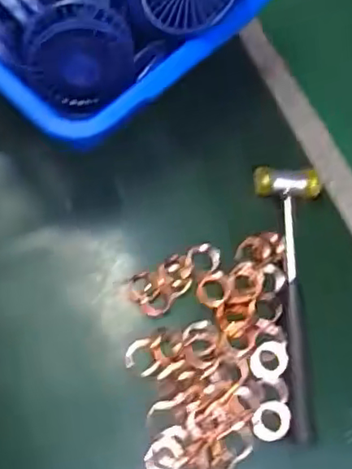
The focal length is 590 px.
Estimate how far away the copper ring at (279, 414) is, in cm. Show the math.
Edges: (272, 400), (272, 442)
Actual size ~ 3.4 cm
Apparent size = 442 - 400 = 42 px
Distance = focal length * actual size / apparent size = 590 * 3.4 / 42 = 47.8 cm
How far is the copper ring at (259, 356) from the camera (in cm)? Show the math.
Edges: (269, 341), (269, 382)
Actual size ~ 3.5 cm
Apparent size = 382 - 341 = 41 px
Distance = focal length * actual size / apparent size = 590 * 3.5 / 41 = 50.4 cm
